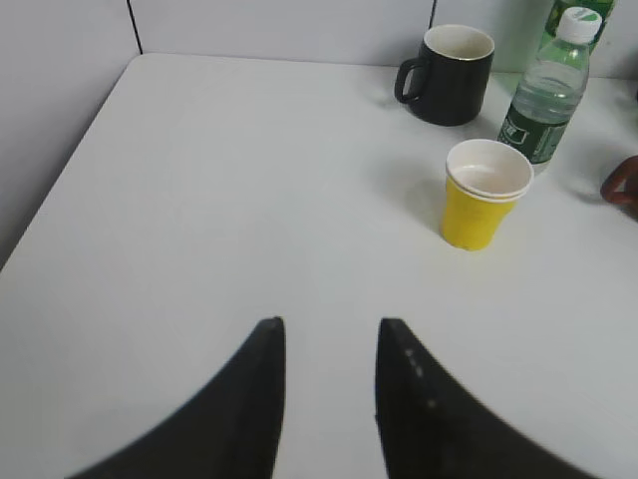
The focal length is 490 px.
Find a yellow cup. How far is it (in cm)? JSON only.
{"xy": [490, 175], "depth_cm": 43.8}
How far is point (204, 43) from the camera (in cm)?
66.1
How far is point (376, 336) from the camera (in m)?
0.390
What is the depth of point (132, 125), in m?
0.568
